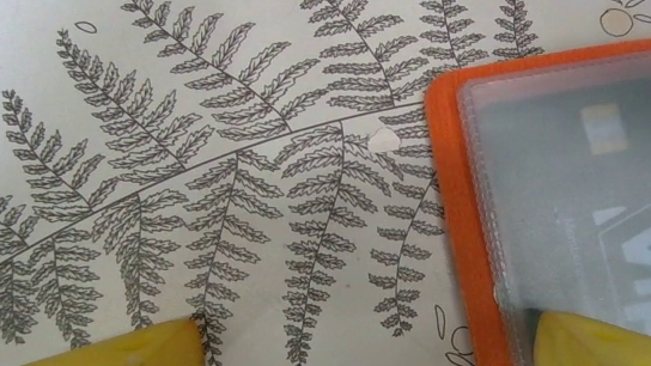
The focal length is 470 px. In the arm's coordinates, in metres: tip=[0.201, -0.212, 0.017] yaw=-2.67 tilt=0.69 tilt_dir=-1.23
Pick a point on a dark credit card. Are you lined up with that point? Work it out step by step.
Dark credit card: pixel (643, 229)
Where the gripper would land if lowered straight down: (365, 336)
Error right in the image ≈ 0.060 m
Error up in the image ≈ 0.021 m
Image right, in the arm's axes = (cos(yaw), sin(yaw)) = (cos(-2.67), sin(-2.67)) = (-0.891, -0.454)
Image up, in the arm's axes = (-sin(yaw), cos(yaw)) = (0.454, -0.891)
Move = error right · image right + error up · image up = 0.060 · (-0.891, -0.454) + 0.021 · (0.454, -0.891) = (-0.044, -0.046) m
Goal = tip + move = (0.201, -0.212) + (-0.044, -0.046) = (0.157, -0.258) m
Distance to move = √((-0.044)² + (-0.046)²) = 0.064 m
Lined up (within 0.02 m)? 0.064 ≥ 0.02, so no
